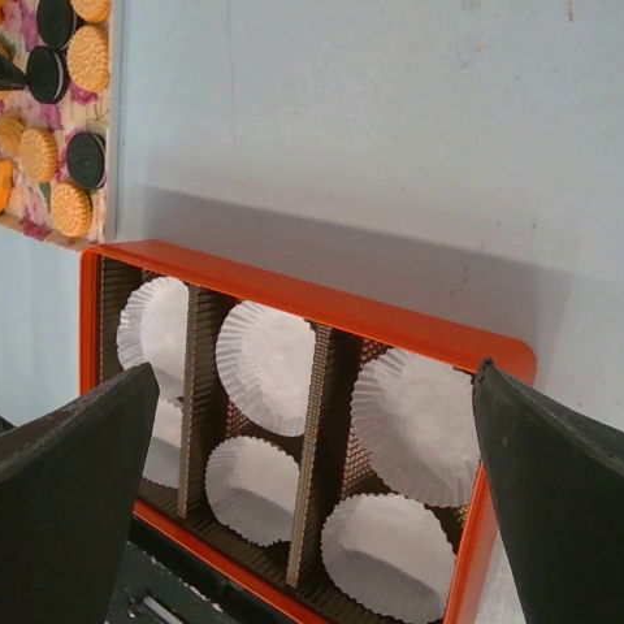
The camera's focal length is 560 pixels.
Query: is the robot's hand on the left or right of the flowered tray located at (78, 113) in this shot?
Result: right
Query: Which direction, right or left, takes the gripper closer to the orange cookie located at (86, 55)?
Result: left
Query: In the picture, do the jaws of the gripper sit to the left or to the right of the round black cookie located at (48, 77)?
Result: right
